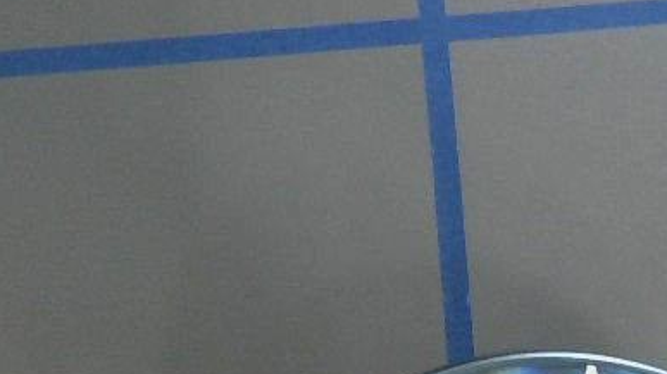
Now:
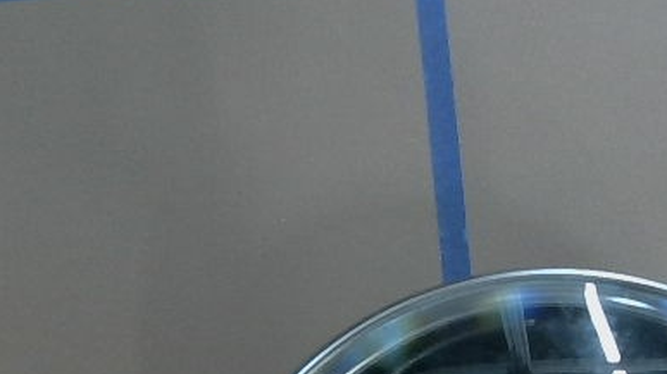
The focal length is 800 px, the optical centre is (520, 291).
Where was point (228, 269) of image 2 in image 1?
[244, 331]
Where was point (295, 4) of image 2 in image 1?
[311, 81]
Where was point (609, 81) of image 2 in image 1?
[605, 157]
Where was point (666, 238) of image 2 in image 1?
[657, 305]
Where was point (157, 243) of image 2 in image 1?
[177, 305]
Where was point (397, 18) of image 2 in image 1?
[407, 95]
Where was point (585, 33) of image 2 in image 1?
[583, 112]
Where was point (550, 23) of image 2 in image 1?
[551, 102]
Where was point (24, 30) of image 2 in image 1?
[55, 102]
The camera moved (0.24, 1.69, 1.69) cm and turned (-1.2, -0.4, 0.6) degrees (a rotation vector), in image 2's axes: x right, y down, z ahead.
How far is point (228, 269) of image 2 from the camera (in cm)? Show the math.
Same point in image 1: (244, 331)
Lens distortion: small
Without the rotation = (244, 331) rotated by (1.2, 0.4, -0.6) degrees = (251, 317)
Parallax in y = 317 - 269 = 48 px
Pixels from centre = 317 - 291 = 26 px
Depth = (focal length * move down - pixels from centre * move ahead) / parallax = (800 * 1.69 - 26 * 1.69) / 48 = (1352 - 43.94) / 48 = 1308.06 / 48 = 27.3 cm
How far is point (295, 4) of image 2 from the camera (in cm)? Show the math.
Same point in image 1: (311, 81)
Lens distortion: small
Without the rotation = (311, 81) rotated by (1.2, 0.4, -0.6) degrees = (313, 66)
Parallax in y = 66 - 4 = 62 px
Pixels from centre = 66 - 291 = -225 px
Depth = (focal length * move down - pixels from centre * move ahead) / parallax = (800 * 1.69 - (-225) * 1.69) / 62 = (1352 - (-380.25)) / 62 = 1732.25 / 62 = 27.9 cm
